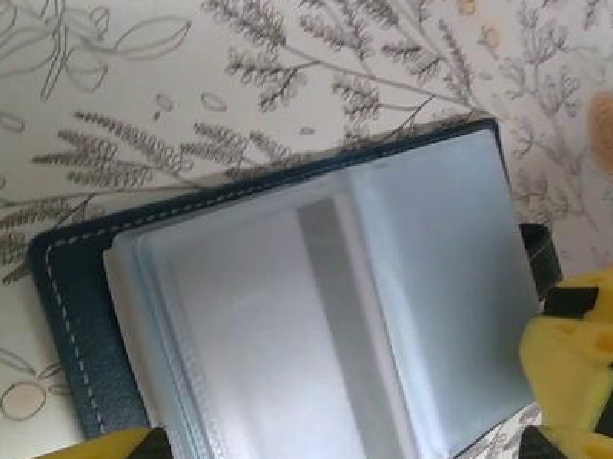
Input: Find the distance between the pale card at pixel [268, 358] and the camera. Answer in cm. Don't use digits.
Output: Fifteen centimetres
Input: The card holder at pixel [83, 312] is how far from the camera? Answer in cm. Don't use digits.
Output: Thirteen centimetres
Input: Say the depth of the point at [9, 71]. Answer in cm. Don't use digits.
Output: Thirteen centimetres
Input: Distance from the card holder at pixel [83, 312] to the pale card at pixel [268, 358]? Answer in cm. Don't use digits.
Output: Four centimetres
